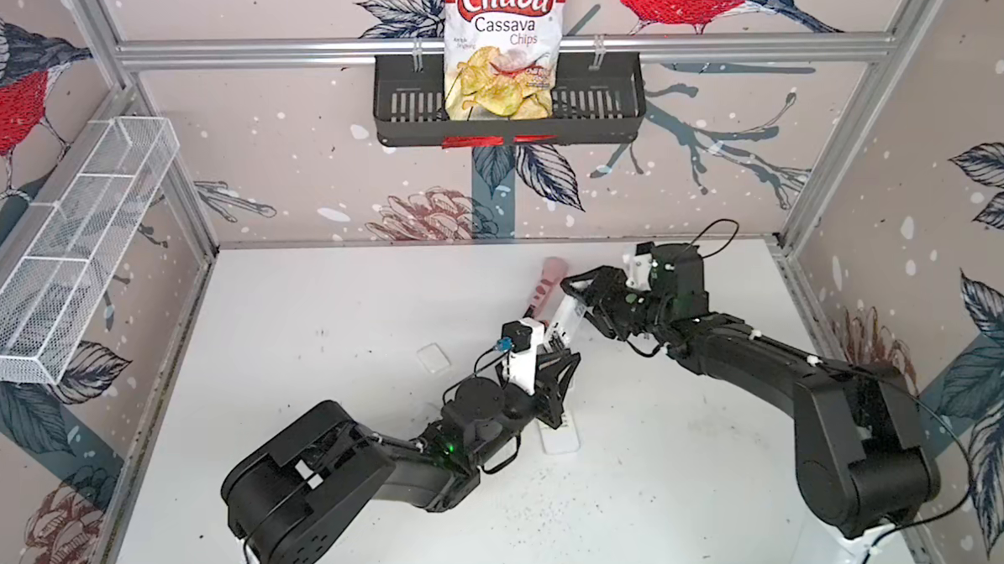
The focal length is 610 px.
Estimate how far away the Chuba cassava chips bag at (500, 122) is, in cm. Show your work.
Endpoints: (448, 121), (553, 122)
Actual size: about 15.8 cm
Size in the image = sqrt((553 - 448)^2 + (122 - 121)^2) = 105 px
Depth = focal length * actual size / size in the image = 610 * 15.8 / 105 = 91.8 cm
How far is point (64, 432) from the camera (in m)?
0.85
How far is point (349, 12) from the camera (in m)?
0.93
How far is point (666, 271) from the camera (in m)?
0.78
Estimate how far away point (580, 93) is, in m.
0.97
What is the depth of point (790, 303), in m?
1.15
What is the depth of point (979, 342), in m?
0.81
